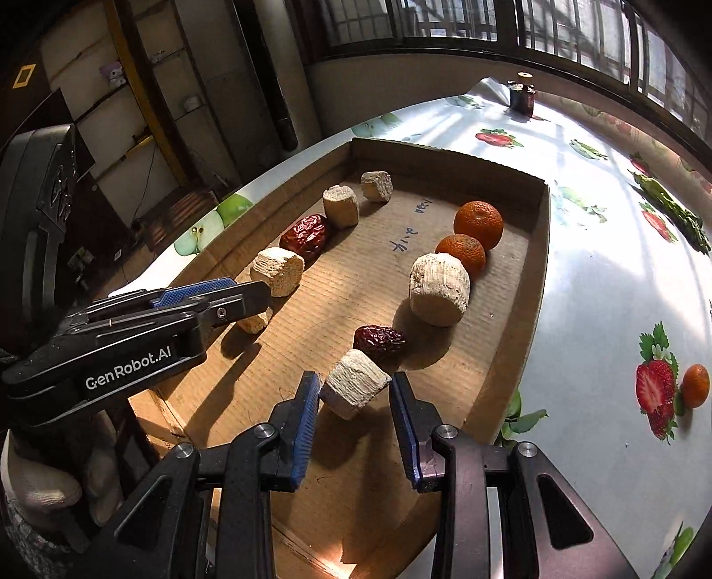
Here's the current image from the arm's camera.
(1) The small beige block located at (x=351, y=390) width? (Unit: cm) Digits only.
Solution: 2.8
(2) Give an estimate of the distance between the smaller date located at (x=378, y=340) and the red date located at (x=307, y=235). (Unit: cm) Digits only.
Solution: 9.5
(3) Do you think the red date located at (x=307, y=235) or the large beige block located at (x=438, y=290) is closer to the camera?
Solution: large beige block
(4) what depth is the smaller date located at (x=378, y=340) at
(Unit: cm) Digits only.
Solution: 13.2
